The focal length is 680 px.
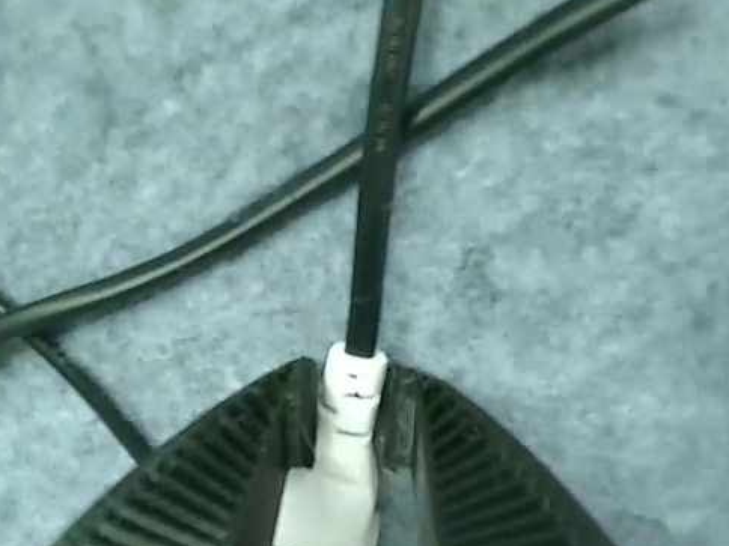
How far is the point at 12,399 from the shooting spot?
0.14 meters

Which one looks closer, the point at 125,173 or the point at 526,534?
the point at 526,534

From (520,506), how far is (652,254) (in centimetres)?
4.5

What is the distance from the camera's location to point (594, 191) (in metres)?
0.10

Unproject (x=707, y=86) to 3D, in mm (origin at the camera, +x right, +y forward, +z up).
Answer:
(49, 96, 27)

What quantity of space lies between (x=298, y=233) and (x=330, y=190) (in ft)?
0.03

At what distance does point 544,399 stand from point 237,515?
57 millimetres

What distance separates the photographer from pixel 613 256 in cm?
10.7

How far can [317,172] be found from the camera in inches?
4.19

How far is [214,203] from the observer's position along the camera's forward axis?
11.4 centimetres

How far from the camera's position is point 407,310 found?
0.384ft

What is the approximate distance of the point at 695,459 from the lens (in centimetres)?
11.8

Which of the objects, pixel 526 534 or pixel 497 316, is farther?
pixel 497 316

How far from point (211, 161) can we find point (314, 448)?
2.04 inches

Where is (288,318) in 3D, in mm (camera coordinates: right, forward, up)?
(-14, 121, -8)

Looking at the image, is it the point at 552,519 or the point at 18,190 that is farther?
the point at 18,190

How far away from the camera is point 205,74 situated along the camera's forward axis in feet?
0.35

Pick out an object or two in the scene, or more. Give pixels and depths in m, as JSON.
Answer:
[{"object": "white two-prong plug", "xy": [333, 486], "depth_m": 0.123}]
